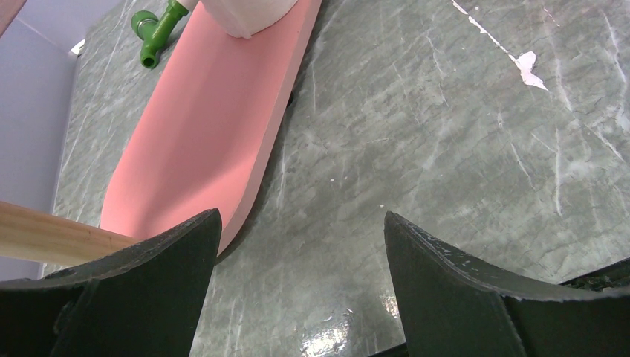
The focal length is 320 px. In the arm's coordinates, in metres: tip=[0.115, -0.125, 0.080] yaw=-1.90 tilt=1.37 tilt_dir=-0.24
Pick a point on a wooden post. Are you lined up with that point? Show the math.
Wooden post: at (44, 238)
Spot straight below the gripper: (351, 255)
Error right in the picture: about -0.163 m
Error up in the picture: about 0.001 m
Picture right, in the arm's axes = (cos(yaw), sin(yaw)) = (cos(-1.90), sin(-1.90)) = (-0.323, -0.946)
Picture up, in the arm's axes = (-sin(yaw), cos(yaw)) = (0.946, -0.323)
Move = error right * picture right + error up * picture up = -0.163 * (-0.323, -0.946) + 0.001 * (0.946, -0.323) = (0.054, 0.154) m
Goal = tip + move = (0.115, -0.125) + (0.054, 0.154) = (0.169, 0.029) m
Distance to move = sqrt(0.054^2 + 0.154^2) = 0.163 m
Lined up (within 0.02 m)? 0.163 >= 0.02, so no
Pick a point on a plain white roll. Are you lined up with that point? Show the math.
Plain white roll: at (244, 16)
Spot straight below the gripper: (351, 255)
Error right in the picture: about -0.078 m
Error up in the picture: about 0.216 m
Picture right, in the arm's axes = (cos(yaw), sin(yaw)) = (cos(-1.90), sin(-1.90)) = (-0.323, -0.946)
Picture up, in the arm's axes = (-sin(yaw), cos(yaw)) = (0.946, -0.323)
Move = error right * picture right + error up * picture up = -0.078 * (-0.323, -0.946) + 0.216 * (0.946, -0.323) = (0.230, 0.004) m
Goal = tip + move = (0.115, -0.125) + (0.230, 0.004) = (0.345, -0.121) m
Distance to move = sqrt(0.230^2 + 0.004^2) = 0.230 m
Lined up (within 0.02 m)? 0.230 >= 0.02, so no
